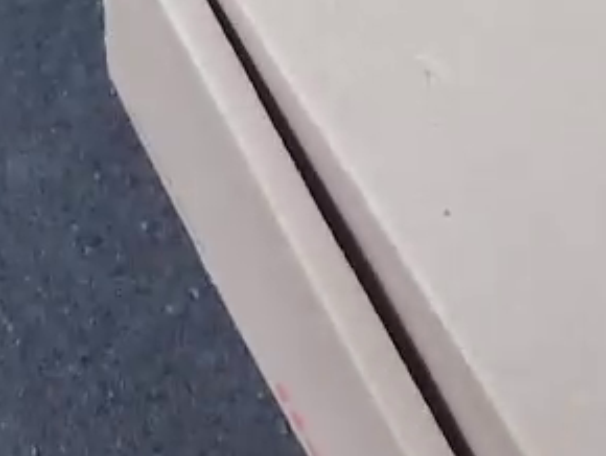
Looking at this photo, what's the depth of the spot at (354, 264)?
About 0.159 m.
Give me the depth of the spot at (245, 270).
I'd estimate 0.197 m.
Between the spot at (205, 415) and the spot at (462, 109), what's closest to the camera?
The spot at (462, 109) is closer.
The spot at (109, 105) is how far from the camera?
0.241 m or so.
